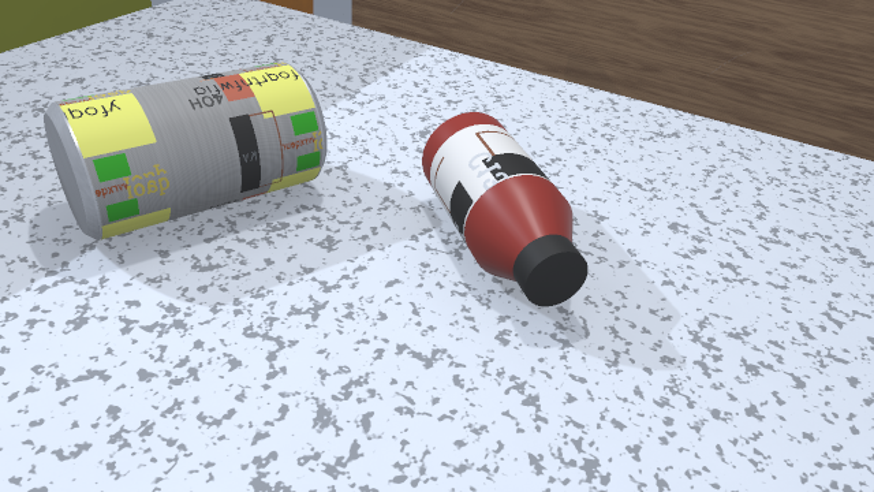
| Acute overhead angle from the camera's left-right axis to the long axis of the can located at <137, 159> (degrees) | 37 |
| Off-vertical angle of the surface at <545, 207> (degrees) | 59 |
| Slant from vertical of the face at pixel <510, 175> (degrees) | 78 |
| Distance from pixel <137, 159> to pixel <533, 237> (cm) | 18 |
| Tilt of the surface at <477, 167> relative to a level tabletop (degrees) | 35 |
